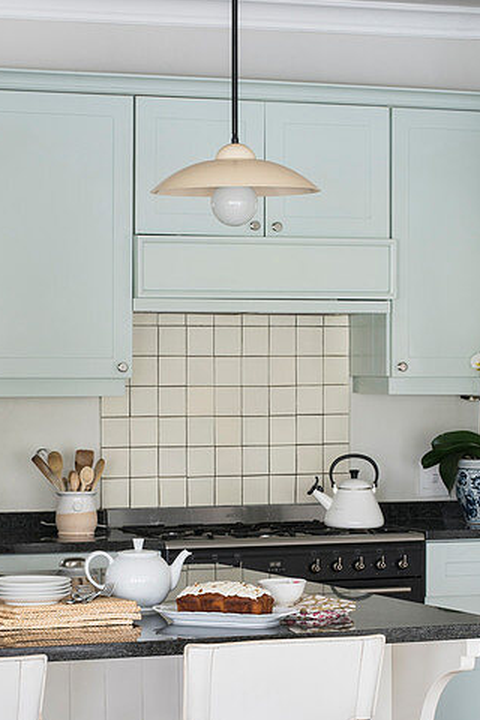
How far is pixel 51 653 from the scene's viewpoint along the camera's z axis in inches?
134

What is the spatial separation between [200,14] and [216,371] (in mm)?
1235

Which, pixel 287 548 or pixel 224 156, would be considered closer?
pixel 224 156

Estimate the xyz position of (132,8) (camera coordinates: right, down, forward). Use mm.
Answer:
(-365, -1190, 6270)

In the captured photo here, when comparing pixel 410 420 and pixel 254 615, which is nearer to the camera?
pixel 254 615

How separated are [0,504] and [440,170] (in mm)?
1908

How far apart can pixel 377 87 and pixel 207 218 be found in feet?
2.51

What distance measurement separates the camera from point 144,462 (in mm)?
6373

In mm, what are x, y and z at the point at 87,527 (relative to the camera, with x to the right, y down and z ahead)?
(-499, 547, 5935)

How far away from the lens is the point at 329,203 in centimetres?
622

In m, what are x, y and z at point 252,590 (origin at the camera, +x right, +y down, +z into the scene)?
(0.03, 0.48, 3.81)

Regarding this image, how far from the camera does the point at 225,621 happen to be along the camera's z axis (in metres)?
3.68

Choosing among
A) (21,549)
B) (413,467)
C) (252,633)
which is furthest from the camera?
(413,467)

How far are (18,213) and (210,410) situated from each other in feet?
3.54

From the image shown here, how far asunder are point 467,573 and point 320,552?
565 mm

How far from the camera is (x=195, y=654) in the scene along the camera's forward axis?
3387 mm

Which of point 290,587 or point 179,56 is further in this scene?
point 179,56

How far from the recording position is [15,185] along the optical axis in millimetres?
5853

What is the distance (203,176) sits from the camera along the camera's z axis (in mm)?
4061

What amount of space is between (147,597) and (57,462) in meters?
2.29

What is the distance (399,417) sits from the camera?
22.0 feet

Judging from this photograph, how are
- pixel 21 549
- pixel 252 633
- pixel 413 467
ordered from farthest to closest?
pixel 413 467, pixel 21 549, pixel 252 633

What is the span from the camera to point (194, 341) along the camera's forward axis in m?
6.47
